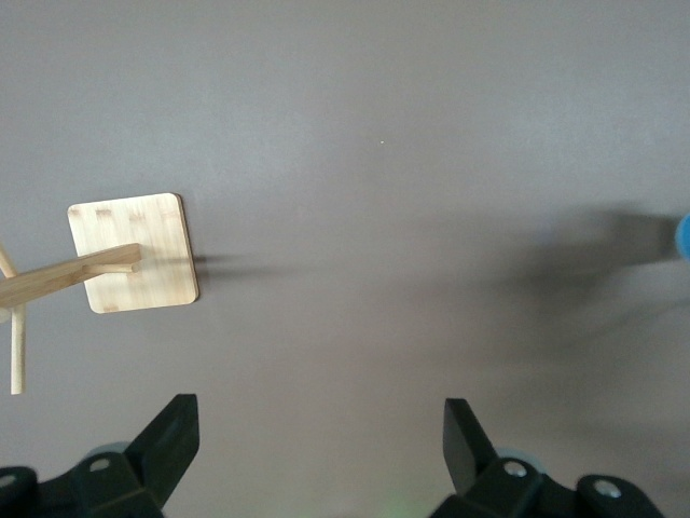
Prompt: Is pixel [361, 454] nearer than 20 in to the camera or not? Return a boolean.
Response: false

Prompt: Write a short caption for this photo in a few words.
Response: Gripper over grey surface with wooden stand

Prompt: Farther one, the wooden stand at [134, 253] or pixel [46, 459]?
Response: pixel [46, 459]

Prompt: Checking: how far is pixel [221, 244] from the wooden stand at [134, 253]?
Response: about 4.6 in

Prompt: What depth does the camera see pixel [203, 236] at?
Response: about 23.6 in

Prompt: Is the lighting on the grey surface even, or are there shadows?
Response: The lighting is uneven, with soft dark shadows stretching across the grey surface.

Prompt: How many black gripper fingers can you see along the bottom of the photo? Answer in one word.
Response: Two

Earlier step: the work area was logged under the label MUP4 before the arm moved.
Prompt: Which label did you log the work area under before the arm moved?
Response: The work area was logged under the label MUP4.

